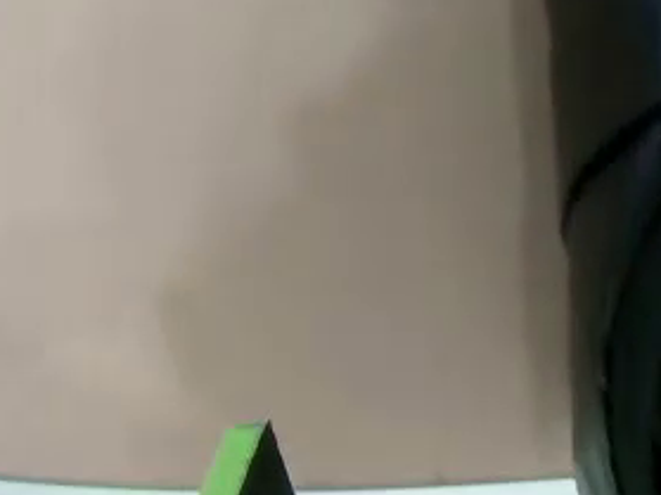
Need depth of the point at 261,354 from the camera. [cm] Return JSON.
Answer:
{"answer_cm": 21.8}
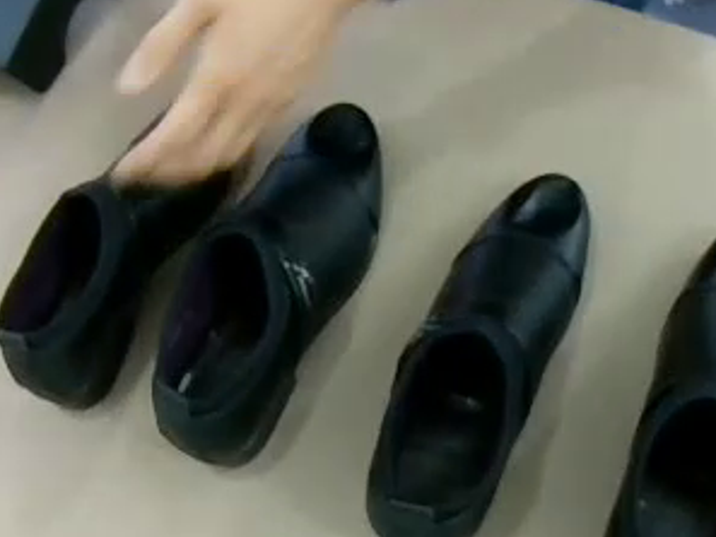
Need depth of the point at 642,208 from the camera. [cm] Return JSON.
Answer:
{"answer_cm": 59.8}
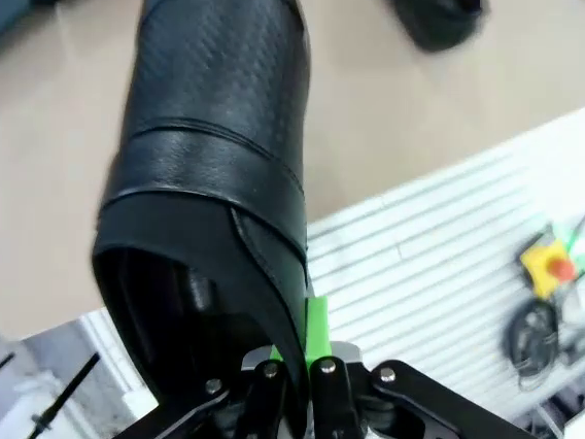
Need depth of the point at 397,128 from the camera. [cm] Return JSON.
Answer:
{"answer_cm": 38.9}
